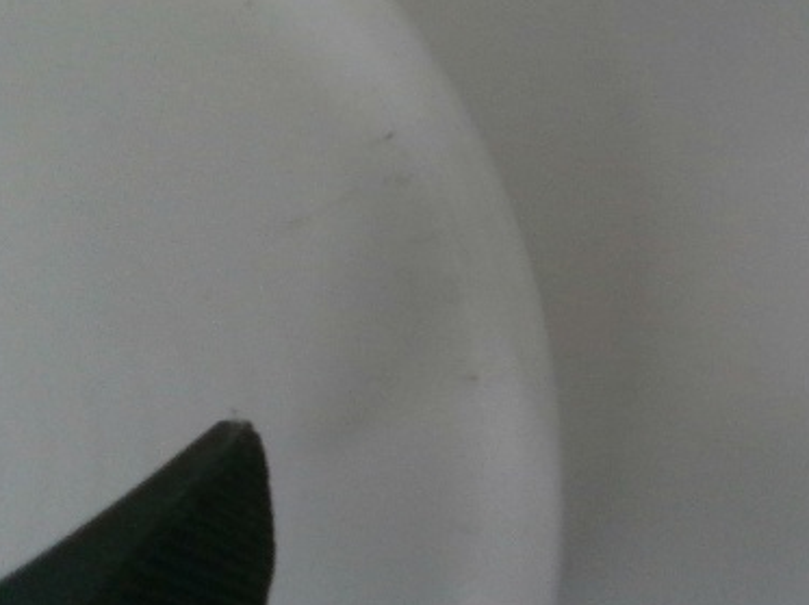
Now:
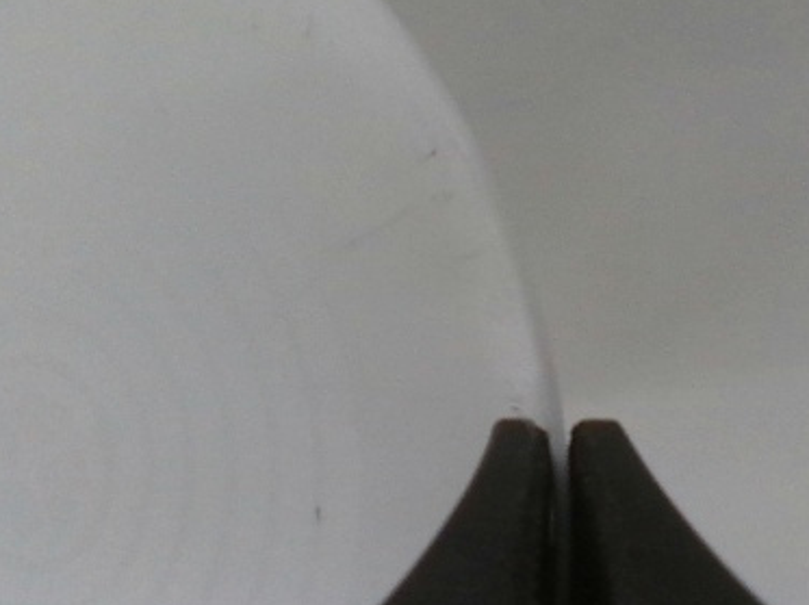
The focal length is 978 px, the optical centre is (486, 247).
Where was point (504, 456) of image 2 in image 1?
on the gripper
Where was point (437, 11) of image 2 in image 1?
out of view
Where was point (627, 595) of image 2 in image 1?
on the gripper
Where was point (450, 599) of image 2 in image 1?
on the gripper
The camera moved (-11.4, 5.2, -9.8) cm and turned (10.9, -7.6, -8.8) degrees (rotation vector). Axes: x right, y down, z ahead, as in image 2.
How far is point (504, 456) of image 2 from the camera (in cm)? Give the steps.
In image 1: it moves with the camera, so can't triangulate
Depth ≈ 10.6 cm
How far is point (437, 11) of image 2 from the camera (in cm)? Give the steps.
In image 1: out of view, so can't triangulate
Depth ≈ 27.1 cm
